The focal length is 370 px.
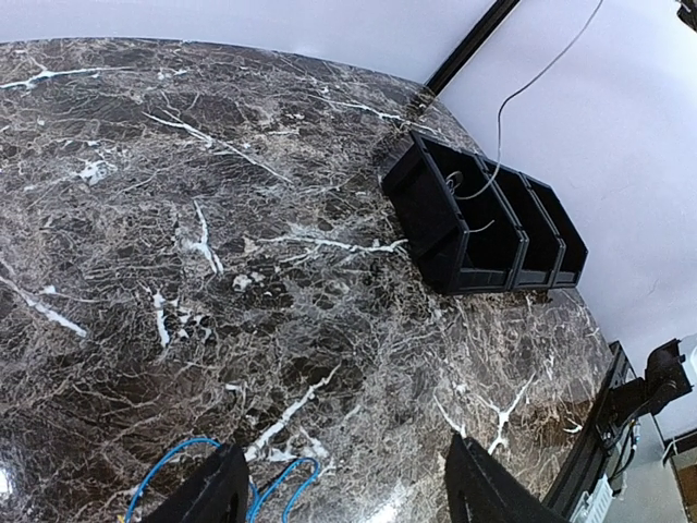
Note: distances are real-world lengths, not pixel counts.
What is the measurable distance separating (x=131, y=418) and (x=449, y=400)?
0.264 m

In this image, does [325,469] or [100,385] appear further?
[325,469]

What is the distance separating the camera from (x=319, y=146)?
0.426 meters

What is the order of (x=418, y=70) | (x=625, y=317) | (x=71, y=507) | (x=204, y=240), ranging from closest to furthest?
(x=71, y=507)
(x=204, y=240)
(x=625, y=317)
(x=418, y=70)

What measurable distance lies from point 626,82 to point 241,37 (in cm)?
71.2

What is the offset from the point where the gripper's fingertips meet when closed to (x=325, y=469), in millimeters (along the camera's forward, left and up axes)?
(138, 12, -87)

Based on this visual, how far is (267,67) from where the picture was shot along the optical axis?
18.70 inches

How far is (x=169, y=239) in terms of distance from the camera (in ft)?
0.873

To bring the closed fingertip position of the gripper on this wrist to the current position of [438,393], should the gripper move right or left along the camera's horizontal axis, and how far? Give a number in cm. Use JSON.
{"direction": "right", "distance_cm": 8.7}

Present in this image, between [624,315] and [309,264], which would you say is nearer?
[309,264]

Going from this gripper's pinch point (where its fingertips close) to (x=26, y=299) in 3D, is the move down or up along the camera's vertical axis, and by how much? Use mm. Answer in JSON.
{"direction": "up", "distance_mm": 31}

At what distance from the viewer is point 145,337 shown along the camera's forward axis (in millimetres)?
219

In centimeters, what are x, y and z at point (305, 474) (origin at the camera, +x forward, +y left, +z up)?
(22.2, 2.3, -14.1)

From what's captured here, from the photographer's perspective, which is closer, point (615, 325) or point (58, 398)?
point (58, 398)

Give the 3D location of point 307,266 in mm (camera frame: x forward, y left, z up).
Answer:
(320, 27, -3)

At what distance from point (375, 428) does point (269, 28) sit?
0.570m

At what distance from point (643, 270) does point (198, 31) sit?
888 millimetres

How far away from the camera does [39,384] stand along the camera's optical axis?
0.166 m

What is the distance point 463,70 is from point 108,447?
944 millimetres

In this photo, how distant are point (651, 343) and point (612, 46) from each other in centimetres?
60.4

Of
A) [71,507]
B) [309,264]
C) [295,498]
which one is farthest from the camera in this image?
[309,264]

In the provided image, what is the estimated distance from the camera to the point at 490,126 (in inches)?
30.35

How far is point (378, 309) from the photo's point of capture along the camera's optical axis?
0.335 meters

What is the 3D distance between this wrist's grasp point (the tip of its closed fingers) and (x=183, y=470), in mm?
151

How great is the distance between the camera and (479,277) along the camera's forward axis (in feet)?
1.234

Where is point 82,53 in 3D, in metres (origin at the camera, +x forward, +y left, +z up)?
(0.313, 0.297, 0.241)

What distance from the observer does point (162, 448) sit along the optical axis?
188 mm
